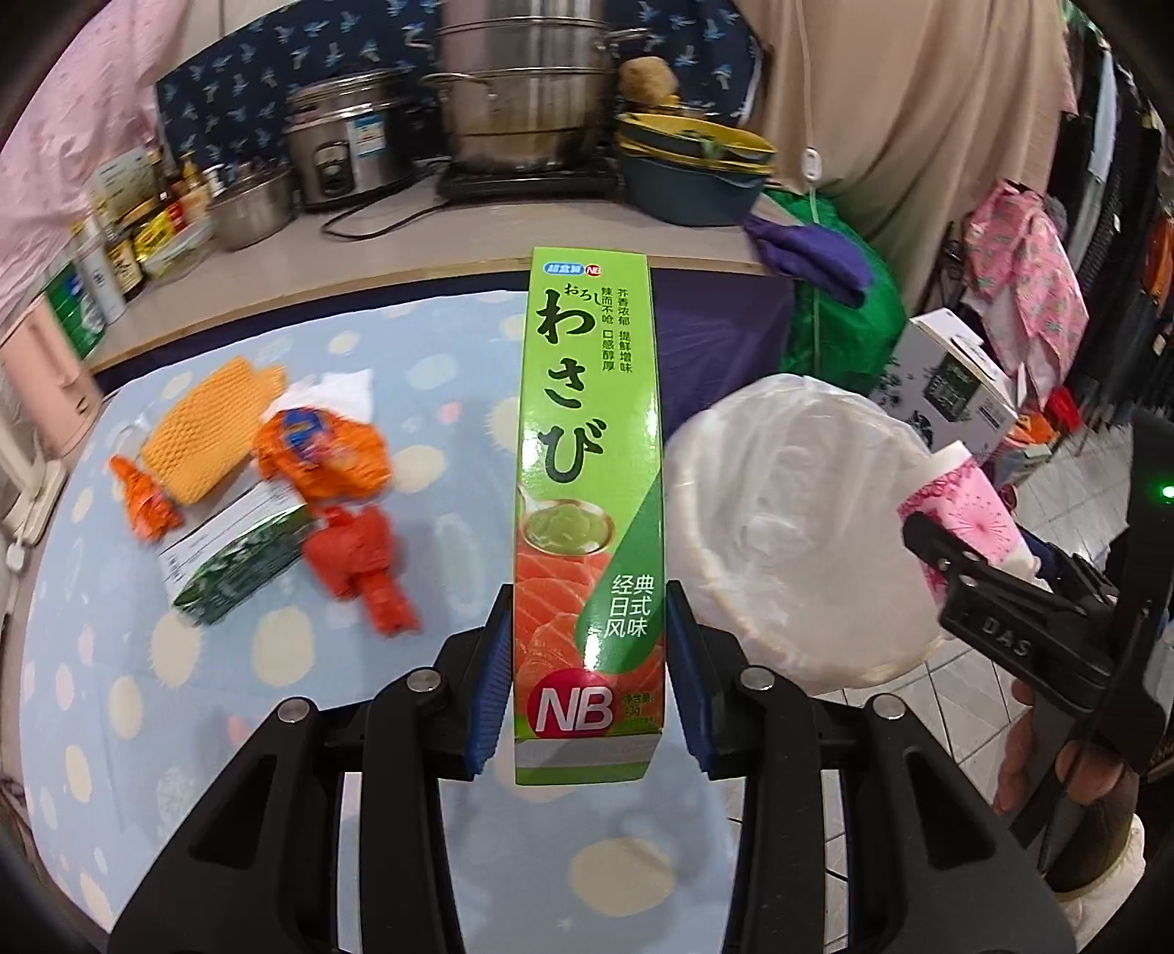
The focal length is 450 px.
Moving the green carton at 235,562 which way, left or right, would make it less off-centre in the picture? right
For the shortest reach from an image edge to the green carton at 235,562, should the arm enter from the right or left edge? left
